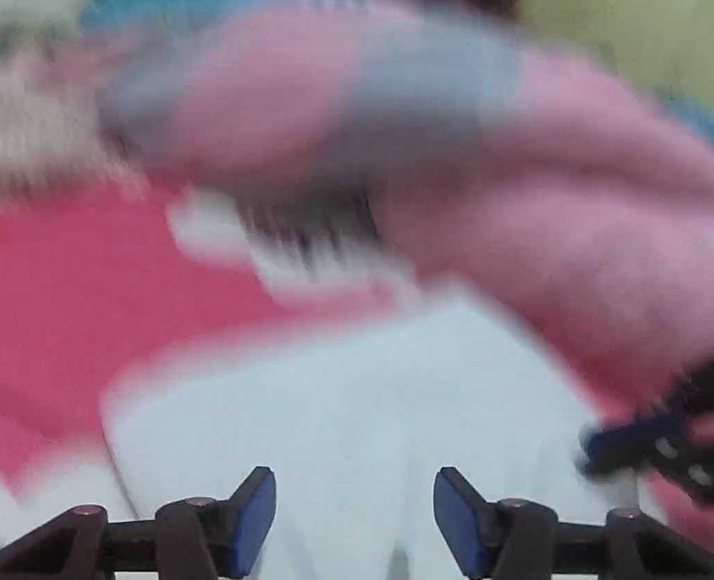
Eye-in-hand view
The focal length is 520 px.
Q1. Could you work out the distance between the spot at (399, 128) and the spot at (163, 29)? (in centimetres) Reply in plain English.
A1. About 34.2 centimeters, straight-line.

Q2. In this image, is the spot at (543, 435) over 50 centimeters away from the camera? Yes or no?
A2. No

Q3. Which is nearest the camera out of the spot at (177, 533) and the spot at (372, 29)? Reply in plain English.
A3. The spot at (177, 533).

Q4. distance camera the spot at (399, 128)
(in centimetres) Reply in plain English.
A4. I'd say 43.0 centimeters.

